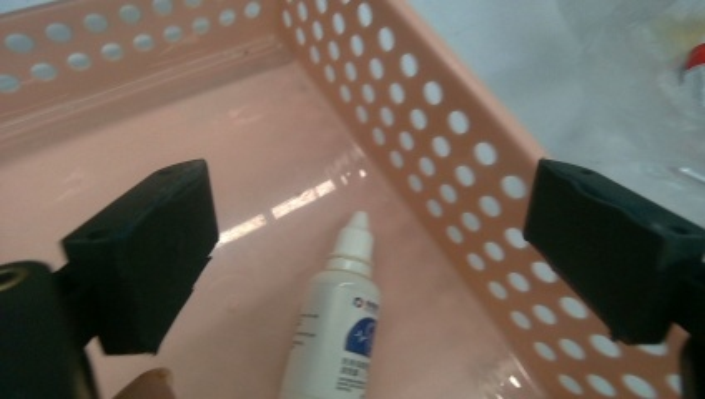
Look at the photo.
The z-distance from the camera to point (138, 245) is 6.3 centimeters.
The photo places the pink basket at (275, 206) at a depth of 17.8 centimeters.
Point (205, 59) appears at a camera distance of 20.4 centimeters.
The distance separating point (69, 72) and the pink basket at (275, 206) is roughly 11.6 centimeters.
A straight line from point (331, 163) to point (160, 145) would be 8.7 centimeters long.
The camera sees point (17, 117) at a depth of 17.2 centimeters.
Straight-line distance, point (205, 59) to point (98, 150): 7.5 centimeters.
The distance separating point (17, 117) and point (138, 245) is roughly 17.1 centimeters.
